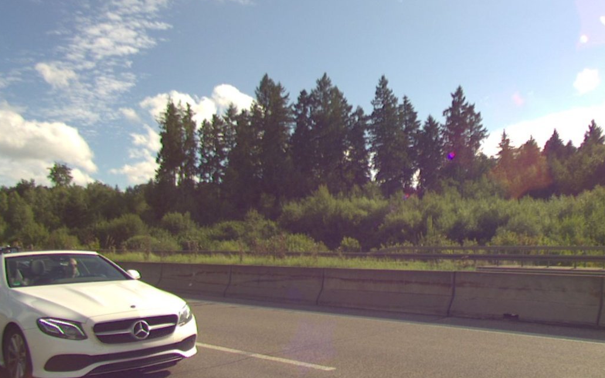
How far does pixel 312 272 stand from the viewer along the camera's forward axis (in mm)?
13749

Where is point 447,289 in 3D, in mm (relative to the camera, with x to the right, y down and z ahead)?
(2819, 1895, 11058)

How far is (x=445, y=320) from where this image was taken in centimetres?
1074

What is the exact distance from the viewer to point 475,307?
10.4 meters

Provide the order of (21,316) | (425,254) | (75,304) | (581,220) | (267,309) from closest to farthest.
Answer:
(21,316)
(75,304)
(267,309)
(425,254)
(581,220)

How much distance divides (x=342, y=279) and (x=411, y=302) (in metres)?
2.00

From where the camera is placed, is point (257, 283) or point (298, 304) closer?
point (298, 304)

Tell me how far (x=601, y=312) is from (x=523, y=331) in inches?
49.2

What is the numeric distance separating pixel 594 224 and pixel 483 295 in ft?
193

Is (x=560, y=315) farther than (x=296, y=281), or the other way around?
(x=296, y=281)

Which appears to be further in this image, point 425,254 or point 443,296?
point 425,254

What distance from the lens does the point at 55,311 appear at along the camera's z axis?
7.13 metres

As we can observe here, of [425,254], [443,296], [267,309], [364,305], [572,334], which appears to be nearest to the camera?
[572,334]

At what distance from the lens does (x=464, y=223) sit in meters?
66.5

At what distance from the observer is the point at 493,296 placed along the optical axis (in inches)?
408

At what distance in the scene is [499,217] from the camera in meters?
65.8

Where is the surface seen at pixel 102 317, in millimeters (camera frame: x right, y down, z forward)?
(-2532, 1594, 7581)

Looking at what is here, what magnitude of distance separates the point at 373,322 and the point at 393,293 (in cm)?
132

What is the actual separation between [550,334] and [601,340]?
2.60 ft

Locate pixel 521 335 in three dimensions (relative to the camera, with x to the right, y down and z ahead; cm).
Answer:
(350, 227, 894)

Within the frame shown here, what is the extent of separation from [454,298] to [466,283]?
1.35 ft

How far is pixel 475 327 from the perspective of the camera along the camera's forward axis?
973 cm

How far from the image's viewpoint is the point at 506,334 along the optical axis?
906cm
